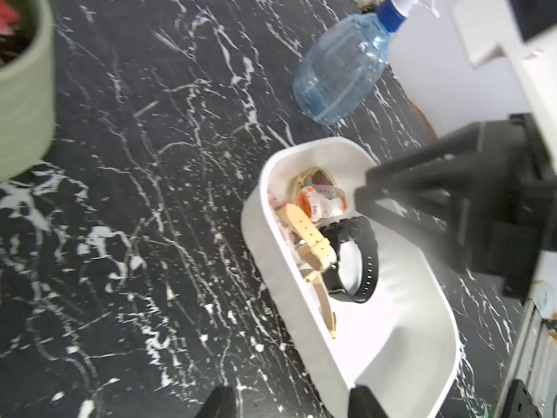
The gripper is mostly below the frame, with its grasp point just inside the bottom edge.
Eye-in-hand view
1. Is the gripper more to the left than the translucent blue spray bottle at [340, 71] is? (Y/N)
Y
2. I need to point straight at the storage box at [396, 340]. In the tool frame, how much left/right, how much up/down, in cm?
right 11.4; down 16.9
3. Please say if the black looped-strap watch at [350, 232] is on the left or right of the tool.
right
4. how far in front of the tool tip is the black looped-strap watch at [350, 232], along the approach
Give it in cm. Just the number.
20.6
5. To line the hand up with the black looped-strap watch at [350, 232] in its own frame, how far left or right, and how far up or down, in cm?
right 5.5; down 5.1
